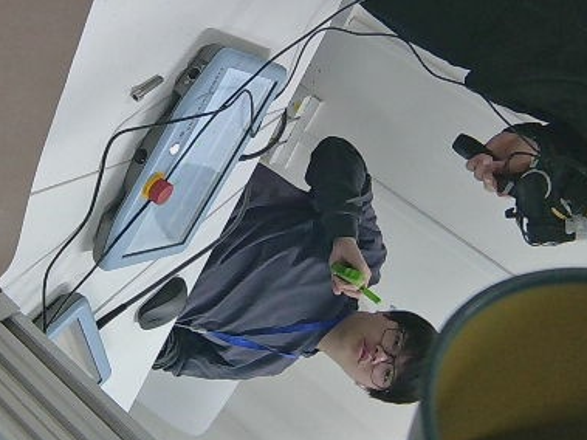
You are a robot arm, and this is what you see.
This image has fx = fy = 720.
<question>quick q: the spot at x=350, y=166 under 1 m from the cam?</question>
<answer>no</answer>
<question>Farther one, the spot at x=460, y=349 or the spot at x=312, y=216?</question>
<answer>spot at x=312, y=216</answer>
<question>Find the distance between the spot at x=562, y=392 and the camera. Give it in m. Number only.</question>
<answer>0.164</answer>
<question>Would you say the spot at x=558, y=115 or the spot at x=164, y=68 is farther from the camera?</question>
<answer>spot at x=558, y=115</answer>
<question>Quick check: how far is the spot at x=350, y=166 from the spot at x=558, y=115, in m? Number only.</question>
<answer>0.447</answer>
